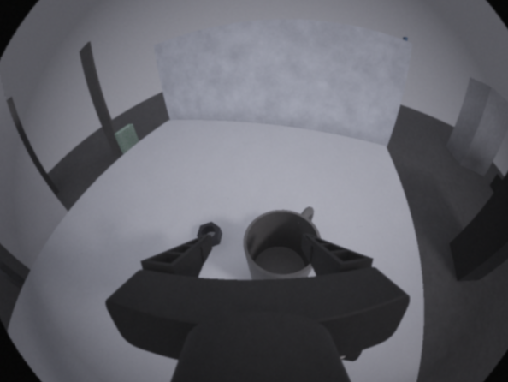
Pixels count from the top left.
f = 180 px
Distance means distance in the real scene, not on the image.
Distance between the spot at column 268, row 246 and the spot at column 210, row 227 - 3.5 in
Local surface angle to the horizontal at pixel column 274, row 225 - 90°
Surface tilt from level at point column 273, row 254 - 0°
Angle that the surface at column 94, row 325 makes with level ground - 0°
